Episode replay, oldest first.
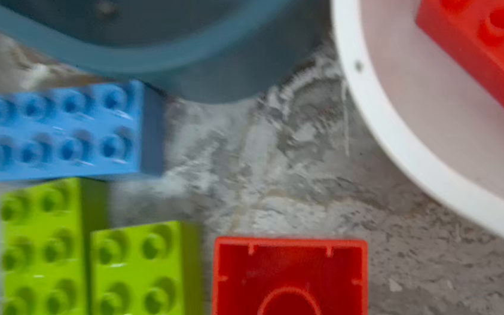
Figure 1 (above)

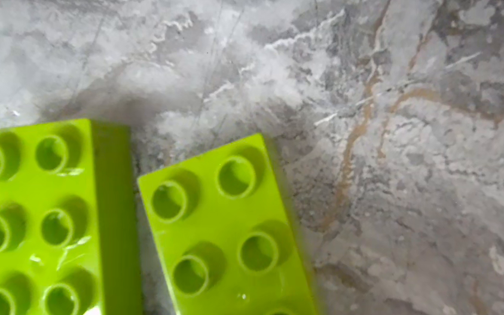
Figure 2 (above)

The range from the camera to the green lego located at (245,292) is 91 mm.
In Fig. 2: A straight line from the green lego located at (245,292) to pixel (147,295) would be 38 mm long.
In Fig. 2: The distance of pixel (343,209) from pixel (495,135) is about 43 mm.
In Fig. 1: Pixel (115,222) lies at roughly 163 mm from the camera.
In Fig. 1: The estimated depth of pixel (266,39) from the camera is 97 mm.
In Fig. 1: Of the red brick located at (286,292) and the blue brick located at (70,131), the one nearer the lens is the red brick.
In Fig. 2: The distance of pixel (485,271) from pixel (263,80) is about 75 mm.
